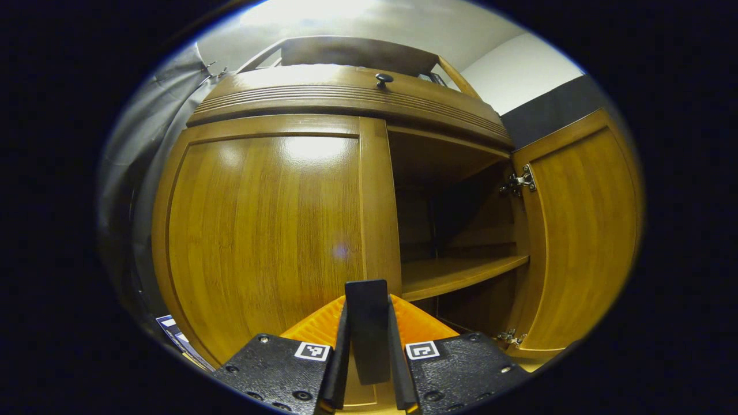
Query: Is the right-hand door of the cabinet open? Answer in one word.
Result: Yes
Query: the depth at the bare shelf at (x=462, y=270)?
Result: ~9.5 in.
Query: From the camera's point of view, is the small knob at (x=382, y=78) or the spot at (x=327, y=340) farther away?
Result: The small knob at (x=382, y=78).
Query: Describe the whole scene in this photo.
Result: A fisheye view shows a wooden cabinet with a drawer above two doors, one closed and one swung open to reveal a shelf inside. In the foreground, a black gripper with orange parts and square printed markers surrounds a dark rectangular object. Grey fabric hangs at the left, and a pale wall and ceiling are visible above.
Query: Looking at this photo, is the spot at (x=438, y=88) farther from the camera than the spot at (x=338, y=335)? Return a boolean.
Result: True
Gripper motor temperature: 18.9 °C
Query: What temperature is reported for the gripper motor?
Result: The gripper motor temperature is 18.9 °C.
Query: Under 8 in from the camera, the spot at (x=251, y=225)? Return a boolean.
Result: True
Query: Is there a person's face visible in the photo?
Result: No, there isn't.
